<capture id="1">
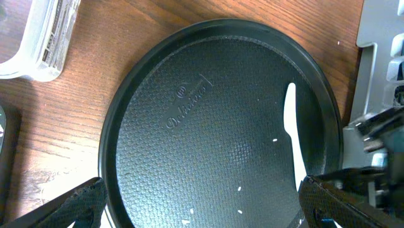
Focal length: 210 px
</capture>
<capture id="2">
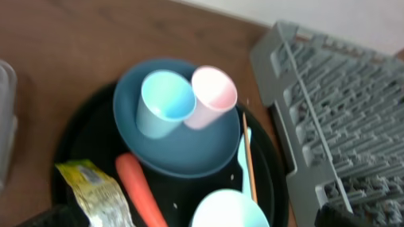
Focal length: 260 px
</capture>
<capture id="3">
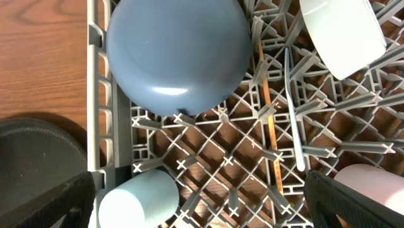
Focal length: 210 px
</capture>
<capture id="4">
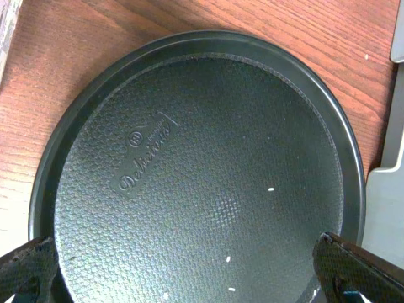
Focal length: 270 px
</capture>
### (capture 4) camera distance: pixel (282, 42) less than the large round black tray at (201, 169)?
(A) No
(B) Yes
A

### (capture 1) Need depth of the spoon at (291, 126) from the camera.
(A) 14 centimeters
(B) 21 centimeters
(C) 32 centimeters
C

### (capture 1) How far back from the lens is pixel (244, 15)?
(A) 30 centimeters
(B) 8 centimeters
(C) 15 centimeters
A

